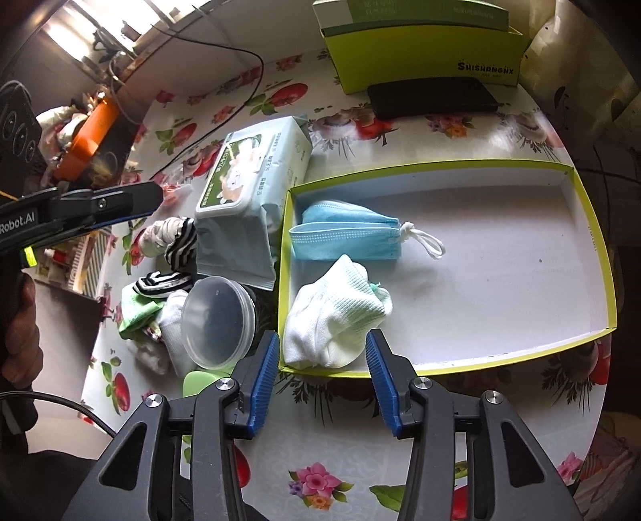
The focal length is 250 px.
Quick one: depth of point (142, 211)? 11.0 cm.
between point (230, 401) and point (386, 121) which is further from camera Point (386, 121).
Given point (382, 114) and point (236, 68), return the one farther from the camera. Point (236, 68).
Is point (142, 266) set back farther from the camera than point (156, 290)? Return a boolean. True
How distant is point (230, 401) from point (382, 114)? 29.8 cm.
